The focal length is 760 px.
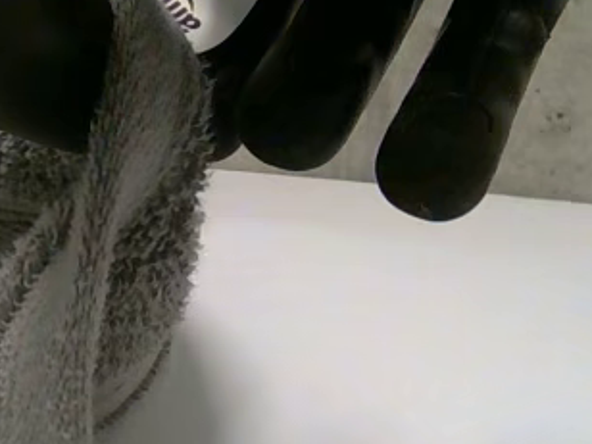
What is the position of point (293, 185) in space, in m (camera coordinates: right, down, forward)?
(-0.005, -0.039, 0.818)

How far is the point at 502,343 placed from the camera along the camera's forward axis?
45.1 cm

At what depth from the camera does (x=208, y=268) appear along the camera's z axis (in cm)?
58.6

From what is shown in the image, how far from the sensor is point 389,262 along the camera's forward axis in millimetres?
595

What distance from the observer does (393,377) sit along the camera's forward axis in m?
0.409

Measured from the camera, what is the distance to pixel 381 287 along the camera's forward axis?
1.786 ft

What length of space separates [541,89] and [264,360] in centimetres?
41.6

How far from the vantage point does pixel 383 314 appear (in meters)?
0.497

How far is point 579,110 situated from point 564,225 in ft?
0.363

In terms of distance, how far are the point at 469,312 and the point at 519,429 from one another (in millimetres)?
147

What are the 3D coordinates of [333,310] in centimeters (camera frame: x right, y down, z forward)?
(2.3, 5.8, 50.6)

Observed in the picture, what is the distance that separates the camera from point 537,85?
0.713 metres

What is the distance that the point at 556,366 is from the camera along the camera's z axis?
0.418 metres

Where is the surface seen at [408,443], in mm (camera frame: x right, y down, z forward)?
(49, 99, 348)

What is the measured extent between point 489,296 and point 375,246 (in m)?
0.129

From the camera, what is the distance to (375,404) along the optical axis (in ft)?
1.251
